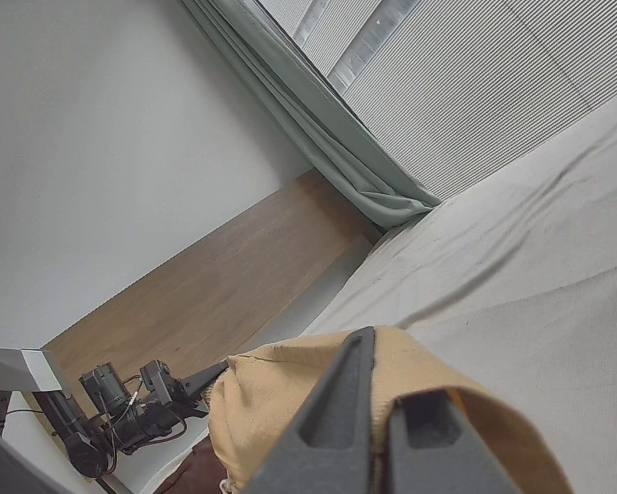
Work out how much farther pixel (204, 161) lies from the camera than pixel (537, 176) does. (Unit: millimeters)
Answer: 691 mm
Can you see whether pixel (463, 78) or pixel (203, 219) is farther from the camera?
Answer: pixel (203, 219)
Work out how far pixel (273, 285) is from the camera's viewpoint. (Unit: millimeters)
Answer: 1170 mm
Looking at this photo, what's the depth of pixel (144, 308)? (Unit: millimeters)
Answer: 985 mm
